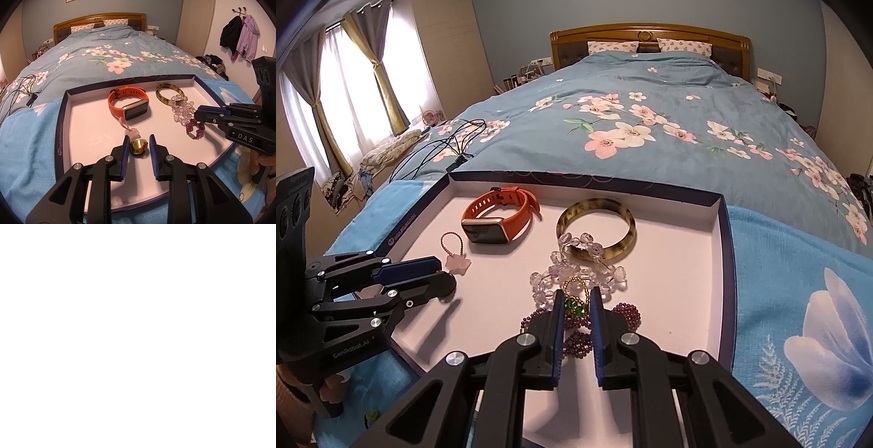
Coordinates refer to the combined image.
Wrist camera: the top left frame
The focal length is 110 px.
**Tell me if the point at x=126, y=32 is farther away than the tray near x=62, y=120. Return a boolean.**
True

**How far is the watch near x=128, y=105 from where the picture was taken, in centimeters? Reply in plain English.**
The watch near x=128, y=105 appears at a camera distance of 14.5cm.

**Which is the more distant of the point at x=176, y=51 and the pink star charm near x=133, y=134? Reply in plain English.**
Of the point at x=176, y=51 and the pink star charm near x=133, y=134, the camera is farther from the point at x=176, y=51.

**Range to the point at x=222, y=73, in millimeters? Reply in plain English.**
The point at x=222, y=73 lies at roughly 1129mm from the camera.

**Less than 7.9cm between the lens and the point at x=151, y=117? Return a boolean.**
False

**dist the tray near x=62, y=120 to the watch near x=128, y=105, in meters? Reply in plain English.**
The tray near x=62, y=120 and the watch near x=128, y=105 sit about 0.100m from each other.

